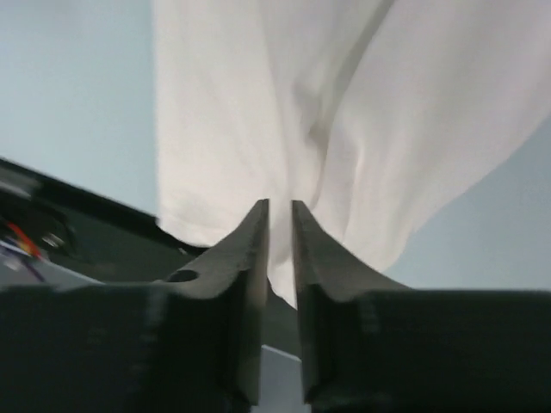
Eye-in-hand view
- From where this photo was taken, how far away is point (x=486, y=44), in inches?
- Around 6.6 in
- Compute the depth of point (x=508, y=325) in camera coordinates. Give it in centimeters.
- Around 3.8 cm
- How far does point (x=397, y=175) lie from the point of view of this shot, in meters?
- Around 0.219 m
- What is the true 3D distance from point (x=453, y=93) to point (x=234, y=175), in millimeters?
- Around 149 mm
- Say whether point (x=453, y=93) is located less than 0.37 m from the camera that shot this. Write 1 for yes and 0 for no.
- 1
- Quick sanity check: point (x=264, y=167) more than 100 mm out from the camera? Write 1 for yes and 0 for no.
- 1
